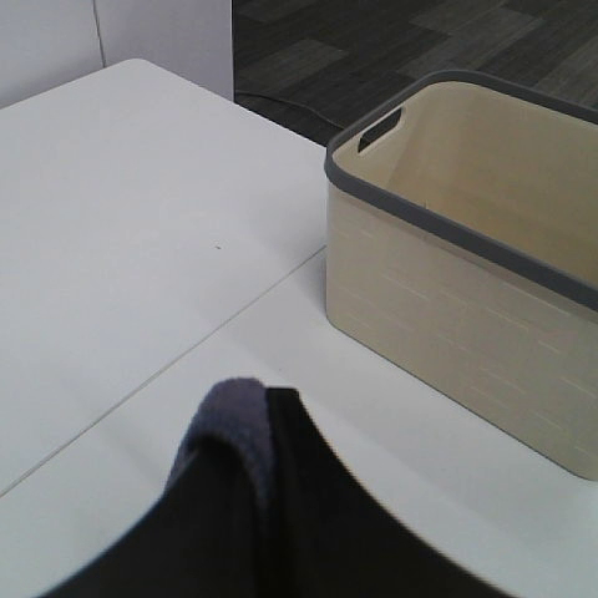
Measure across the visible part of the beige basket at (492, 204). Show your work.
True span ≈ 35.3 cm
Edges: (492, 77), (492, 421)
Apparent span = 421 − 77 = 344 px
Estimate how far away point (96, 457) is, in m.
0.562
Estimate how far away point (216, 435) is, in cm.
9.7
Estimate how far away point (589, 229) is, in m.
0.648
